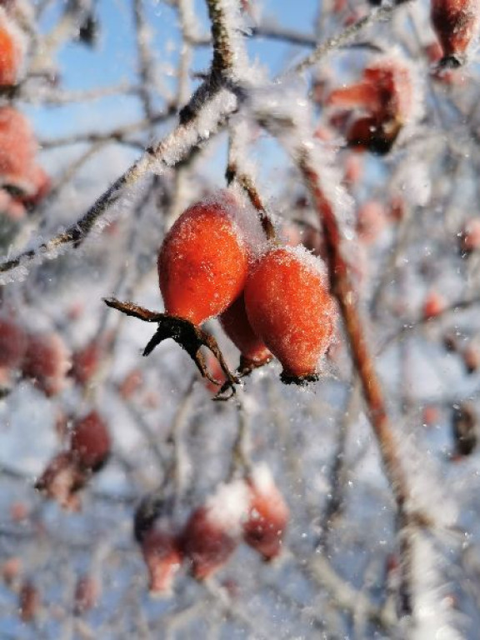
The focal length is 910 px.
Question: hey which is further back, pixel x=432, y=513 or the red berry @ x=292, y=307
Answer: the red berry @ x=292, y=307

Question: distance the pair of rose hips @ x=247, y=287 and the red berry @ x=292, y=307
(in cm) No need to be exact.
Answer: 1cm

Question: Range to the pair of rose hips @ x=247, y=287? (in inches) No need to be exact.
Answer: 6in

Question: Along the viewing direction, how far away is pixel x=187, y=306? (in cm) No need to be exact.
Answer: 14cm

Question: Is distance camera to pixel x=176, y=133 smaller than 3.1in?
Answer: no

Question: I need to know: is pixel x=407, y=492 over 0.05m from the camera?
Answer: yes

